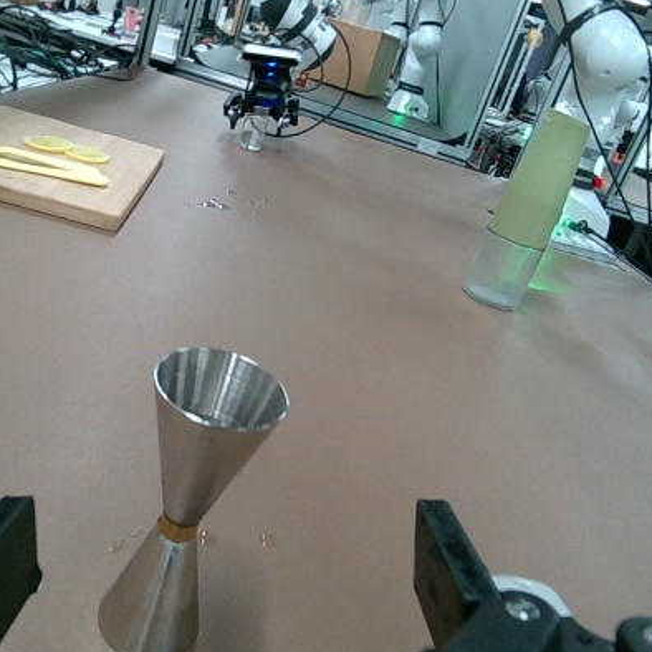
* **TCP lateral offset to the jigger seen at (220, 402) (m):** 0.008 left
* **end effector to the jigger seen at (220, 402) axial (m):** 0.071
